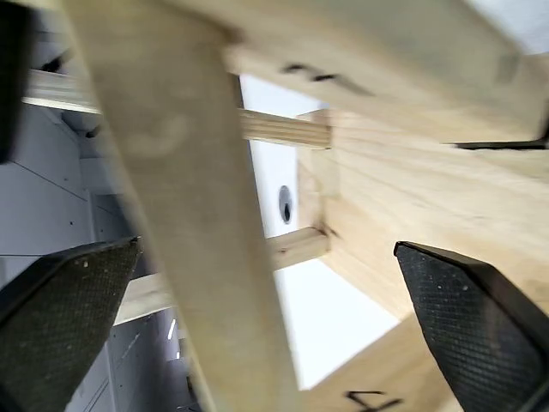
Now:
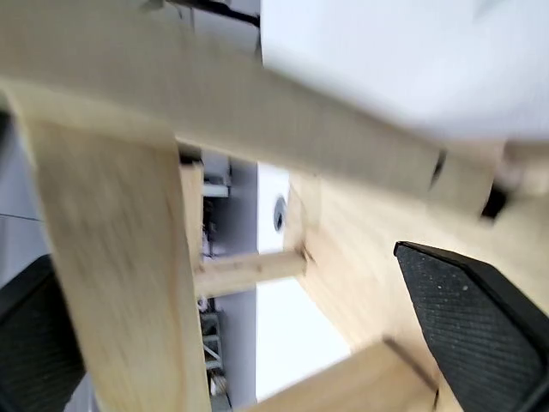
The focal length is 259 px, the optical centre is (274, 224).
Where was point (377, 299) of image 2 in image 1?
hidden
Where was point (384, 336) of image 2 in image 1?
hidden
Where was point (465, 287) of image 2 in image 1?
on the gripper
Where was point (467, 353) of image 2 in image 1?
on the gripper
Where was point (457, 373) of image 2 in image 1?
on the gripper
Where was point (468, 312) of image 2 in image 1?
on the gripper
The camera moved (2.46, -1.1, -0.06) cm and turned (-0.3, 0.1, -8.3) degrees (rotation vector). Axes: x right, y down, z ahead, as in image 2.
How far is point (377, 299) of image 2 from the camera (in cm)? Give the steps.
In image 1: hidden, so can't triangulate
Estimated depth ≈ 18.2 cm
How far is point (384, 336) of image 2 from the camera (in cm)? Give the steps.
In image 1: hidden, so can't triangulate
Estimated depth ≈ 15.8 cm
